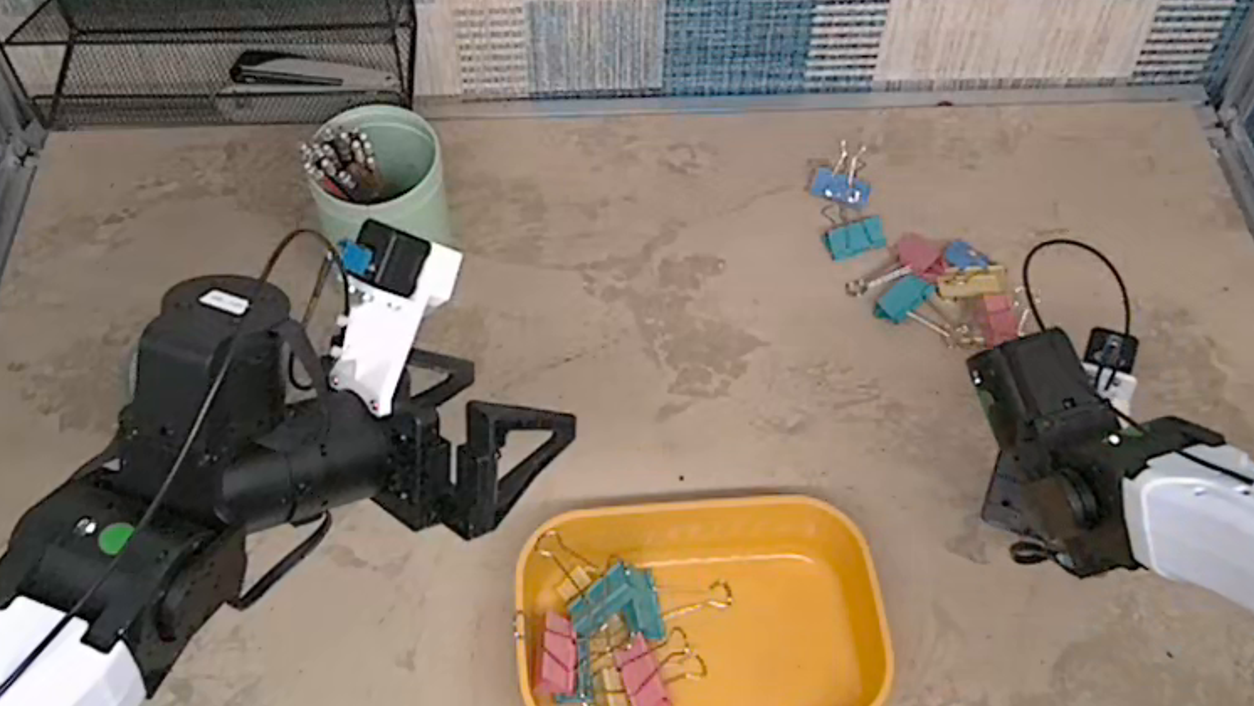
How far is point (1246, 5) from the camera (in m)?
1.19
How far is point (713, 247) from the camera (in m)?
1.13
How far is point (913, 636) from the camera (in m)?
0.91
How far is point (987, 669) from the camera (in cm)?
89.1
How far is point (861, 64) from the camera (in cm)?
125.1
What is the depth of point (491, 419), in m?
0.62
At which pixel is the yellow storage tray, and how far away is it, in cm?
(800, 649), 89.1 cm
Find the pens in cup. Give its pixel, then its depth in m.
(342, 160), 0.954 m
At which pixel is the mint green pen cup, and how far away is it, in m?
(409, 197), 0.963 m
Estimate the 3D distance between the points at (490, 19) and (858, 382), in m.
0.47
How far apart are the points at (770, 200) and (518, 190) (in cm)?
22.9
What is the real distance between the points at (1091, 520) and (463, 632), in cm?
44.2
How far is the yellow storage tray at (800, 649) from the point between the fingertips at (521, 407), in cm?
31.6
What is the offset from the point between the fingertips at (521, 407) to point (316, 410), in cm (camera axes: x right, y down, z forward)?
-9.8, -1.1, -8.9
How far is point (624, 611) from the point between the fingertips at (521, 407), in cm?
24.0
